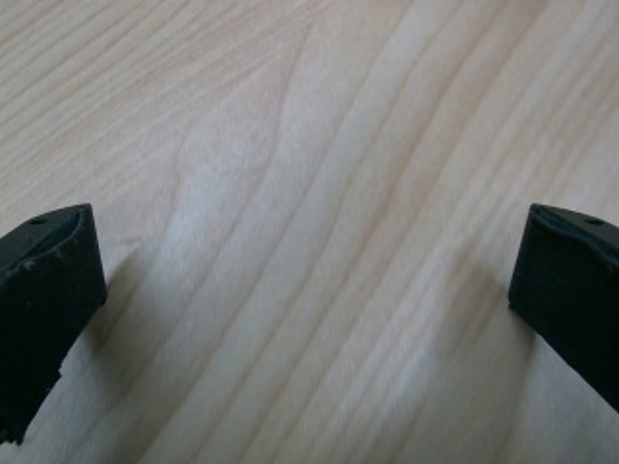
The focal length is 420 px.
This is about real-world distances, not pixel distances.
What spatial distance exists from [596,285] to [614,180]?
5.8 centimetres

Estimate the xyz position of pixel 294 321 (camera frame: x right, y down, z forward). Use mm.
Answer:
(-3, 20, 93)

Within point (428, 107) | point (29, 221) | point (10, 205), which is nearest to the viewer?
point (29, 221)

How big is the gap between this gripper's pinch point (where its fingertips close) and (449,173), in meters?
0.04

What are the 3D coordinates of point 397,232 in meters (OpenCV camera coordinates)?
(0.021, 0.000, 0.103)

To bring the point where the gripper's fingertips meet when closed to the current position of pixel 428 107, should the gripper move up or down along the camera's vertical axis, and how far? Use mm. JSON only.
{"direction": "up", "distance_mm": 30}

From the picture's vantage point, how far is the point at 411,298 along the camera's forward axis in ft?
0.32

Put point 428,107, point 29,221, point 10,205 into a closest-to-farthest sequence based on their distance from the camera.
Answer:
point 29,221
point 10,205
point 428,107

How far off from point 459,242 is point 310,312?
40 mm

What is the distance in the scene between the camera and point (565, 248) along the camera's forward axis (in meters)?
0.07

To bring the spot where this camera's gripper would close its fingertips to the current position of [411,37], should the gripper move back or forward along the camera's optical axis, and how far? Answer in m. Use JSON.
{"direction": "forward", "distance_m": 0.020}

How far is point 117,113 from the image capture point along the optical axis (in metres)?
0.11

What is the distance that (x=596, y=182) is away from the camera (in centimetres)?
11.2

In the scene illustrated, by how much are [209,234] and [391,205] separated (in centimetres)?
4.5

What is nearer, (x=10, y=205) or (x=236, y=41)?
(x=10, y=205)

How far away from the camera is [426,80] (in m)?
0.12

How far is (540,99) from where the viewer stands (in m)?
0.12

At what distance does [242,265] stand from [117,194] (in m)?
0.04

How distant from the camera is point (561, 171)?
0.11 meters

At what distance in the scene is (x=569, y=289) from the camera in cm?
7.5

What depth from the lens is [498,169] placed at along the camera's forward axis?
112mm

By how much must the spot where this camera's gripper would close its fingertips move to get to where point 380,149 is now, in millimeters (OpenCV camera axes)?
(22, -17, 4)

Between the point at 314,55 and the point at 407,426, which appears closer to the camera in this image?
the point at 407,426

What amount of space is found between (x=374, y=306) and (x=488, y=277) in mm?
28

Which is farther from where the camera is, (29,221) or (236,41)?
(236,41)

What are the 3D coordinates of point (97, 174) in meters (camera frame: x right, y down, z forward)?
(-0.054, -0.015, 0.103)

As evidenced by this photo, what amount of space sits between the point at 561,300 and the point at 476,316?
2.2 cm
